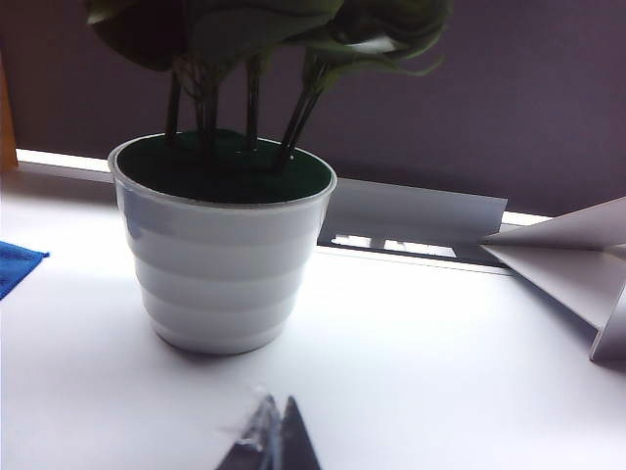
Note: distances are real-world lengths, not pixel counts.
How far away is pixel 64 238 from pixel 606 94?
66.6 cm

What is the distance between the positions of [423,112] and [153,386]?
453 mm

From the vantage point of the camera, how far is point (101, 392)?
0.963 feet

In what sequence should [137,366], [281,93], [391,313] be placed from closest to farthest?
[137,366] < [391,313] < [281,93]

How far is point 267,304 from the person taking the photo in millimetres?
323

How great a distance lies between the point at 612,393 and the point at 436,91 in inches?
15.11

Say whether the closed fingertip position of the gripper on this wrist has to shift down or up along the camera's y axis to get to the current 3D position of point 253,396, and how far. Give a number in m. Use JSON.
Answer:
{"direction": "down", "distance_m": 0.072}

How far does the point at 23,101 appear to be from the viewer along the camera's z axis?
59.1 centimetres

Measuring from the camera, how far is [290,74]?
1.886 feet

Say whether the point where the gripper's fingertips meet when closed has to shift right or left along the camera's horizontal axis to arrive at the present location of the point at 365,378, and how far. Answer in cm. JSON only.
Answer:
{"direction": "right", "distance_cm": 4.3}

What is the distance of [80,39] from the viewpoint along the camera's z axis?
1.831ft

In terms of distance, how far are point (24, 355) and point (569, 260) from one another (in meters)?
0.576

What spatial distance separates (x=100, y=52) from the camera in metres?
0.564

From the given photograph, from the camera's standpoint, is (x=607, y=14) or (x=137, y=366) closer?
(x=137, y=366)

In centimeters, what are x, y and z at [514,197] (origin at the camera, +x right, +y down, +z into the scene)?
(27.2, -5.5, 62.7)

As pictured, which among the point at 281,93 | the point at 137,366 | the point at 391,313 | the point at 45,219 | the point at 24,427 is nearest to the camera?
the point at 24,427

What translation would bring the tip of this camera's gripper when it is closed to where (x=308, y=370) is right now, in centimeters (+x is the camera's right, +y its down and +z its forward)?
(0.0, 6.4, 24.1)

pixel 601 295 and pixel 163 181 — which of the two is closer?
pixel 163 181

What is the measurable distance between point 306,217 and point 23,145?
1.720ft

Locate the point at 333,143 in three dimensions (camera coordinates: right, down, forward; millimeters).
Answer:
(16, -124, 595)

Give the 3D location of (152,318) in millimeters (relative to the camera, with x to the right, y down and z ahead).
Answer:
(-129, 63, 341)

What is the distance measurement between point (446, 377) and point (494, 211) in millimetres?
317

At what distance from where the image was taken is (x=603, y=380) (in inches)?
14.67

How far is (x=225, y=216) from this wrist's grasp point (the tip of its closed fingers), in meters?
0.187

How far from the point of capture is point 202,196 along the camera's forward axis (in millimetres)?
322

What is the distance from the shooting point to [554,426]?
31.9 centimetres

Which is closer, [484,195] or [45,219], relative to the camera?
[45,219]
